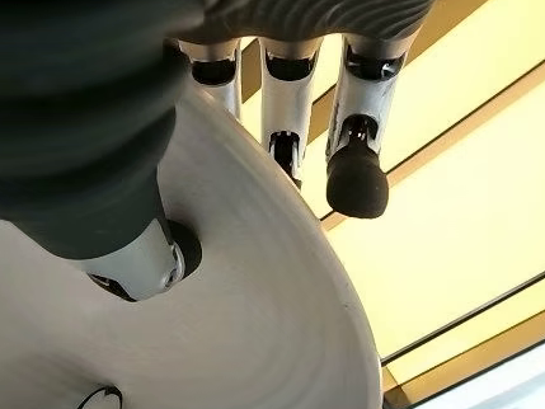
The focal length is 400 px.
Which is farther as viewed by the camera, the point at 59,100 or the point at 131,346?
the point at 131,346

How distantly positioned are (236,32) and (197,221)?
0.05m

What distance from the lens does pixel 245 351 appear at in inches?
6.23

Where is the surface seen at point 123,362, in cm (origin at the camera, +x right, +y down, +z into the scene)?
(-7.5, 8.0, 18.8)

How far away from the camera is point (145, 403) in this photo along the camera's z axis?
0.20 meters

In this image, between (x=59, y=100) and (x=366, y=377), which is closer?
(x=59, y=100)

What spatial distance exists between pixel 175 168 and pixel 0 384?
182 mm

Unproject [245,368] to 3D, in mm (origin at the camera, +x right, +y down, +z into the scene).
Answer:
(-11, 70, 164)

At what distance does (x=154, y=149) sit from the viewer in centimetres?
6.7

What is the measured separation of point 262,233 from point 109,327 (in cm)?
11.2

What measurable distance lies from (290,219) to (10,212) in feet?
0.21

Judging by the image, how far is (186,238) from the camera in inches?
4.79

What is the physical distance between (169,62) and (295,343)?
11.0 centimetres

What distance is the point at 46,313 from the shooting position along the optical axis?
6.83 inches

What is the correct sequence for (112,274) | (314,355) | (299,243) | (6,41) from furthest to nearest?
(314,355) > (299,243) > (112,274) > (6,41)

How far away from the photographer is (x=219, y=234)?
0.12m

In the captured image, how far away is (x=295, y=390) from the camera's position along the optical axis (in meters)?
0.15

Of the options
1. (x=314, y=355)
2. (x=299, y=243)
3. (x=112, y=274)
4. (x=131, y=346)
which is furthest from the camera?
(x=131, y=346)

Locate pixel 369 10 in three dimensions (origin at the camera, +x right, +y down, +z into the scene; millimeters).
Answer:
(20, -40, 94)

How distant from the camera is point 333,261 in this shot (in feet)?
0.35

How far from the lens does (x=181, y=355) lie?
0.579ft

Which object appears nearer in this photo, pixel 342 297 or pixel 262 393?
pixel 342 297
